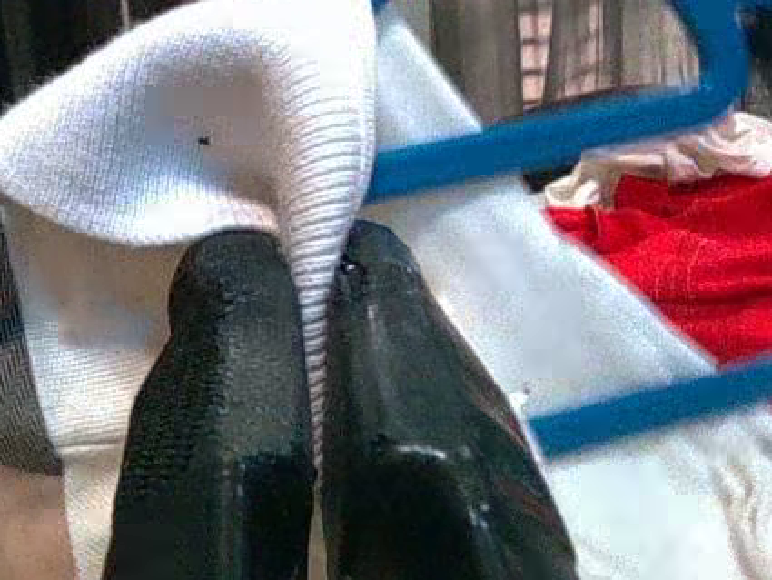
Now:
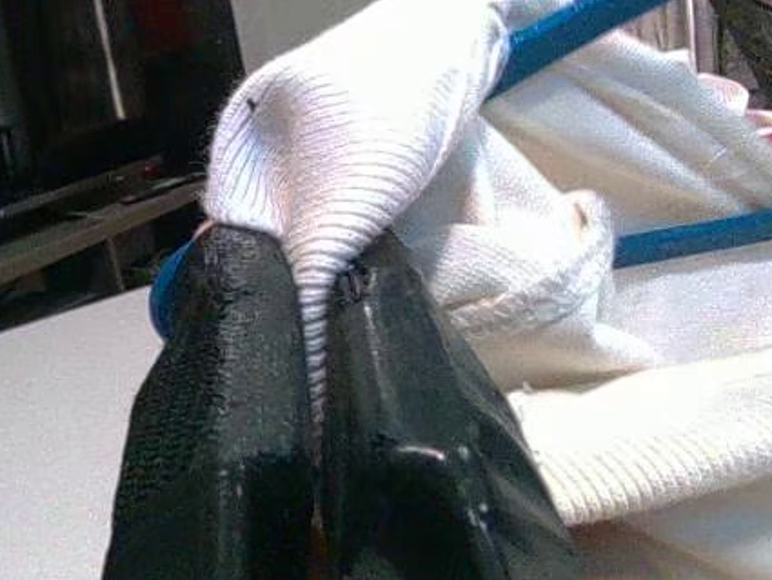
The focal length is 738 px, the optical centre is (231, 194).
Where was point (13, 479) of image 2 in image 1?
hidden
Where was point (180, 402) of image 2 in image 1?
on the gripper
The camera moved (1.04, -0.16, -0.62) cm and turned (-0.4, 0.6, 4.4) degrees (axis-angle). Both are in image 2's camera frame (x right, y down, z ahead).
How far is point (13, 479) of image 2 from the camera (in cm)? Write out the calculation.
Same point in image 1: hidden, so can't triangulate
Depth ~ 39.4 cm
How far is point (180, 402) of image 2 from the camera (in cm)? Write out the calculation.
Same point in image 1: it moves with the camera, so can't triangulate
Depth ~ 6.3 cm
